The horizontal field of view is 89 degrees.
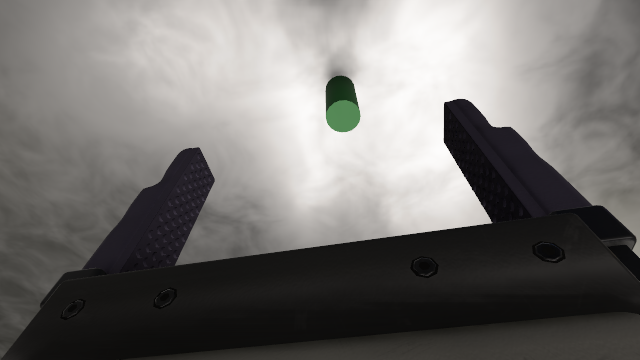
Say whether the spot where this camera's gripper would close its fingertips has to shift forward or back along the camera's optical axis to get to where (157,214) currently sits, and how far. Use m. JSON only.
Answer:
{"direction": "back", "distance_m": 0.037}

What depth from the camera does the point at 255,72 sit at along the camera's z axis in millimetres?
272

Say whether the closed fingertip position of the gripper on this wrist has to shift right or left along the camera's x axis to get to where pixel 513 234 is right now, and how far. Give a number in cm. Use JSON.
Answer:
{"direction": "right", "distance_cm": 3.6}

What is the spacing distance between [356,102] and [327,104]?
0.021 m

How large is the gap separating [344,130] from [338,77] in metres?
0.055

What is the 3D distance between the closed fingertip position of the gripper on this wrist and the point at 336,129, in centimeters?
9.2

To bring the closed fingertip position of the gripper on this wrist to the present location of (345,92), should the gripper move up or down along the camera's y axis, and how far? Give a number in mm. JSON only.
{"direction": "up", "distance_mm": 48}

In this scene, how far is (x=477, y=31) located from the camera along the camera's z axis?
9.94 inches

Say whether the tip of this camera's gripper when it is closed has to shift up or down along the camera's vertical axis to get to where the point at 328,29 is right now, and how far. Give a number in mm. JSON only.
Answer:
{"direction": "up", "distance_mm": 100}

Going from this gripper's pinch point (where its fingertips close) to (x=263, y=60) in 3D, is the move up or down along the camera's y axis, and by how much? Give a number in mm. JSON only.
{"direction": "up", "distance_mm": 81}

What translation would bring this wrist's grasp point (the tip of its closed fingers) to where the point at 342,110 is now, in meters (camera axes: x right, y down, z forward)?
(0.016, -0.033, 0.081)

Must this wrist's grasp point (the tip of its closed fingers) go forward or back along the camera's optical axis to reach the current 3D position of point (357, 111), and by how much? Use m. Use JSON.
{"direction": "forward", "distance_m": 0.081}

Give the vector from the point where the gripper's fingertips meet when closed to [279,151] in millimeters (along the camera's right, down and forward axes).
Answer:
(-39, -11, 164)

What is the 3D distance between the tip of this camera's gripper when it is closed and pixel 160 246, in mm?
78

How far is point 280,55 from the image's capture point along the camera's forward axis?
26.4 centimetres

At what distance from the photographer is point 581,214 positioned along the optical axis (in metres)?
0.074

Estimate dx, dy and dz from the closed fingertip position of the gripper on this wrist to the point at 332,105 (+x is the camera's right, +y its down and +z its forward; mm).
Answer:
(9, -36, 78)

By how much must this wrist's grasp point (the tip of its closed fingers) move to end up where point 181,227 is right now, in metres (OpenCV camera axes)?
(-0.054, 0.035, -0.024)

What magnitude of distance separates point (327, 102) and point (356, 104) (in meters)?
0.024

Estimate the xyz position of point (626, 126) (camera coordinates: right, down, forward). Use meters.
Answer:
(0.278, -0.049, 0.297)
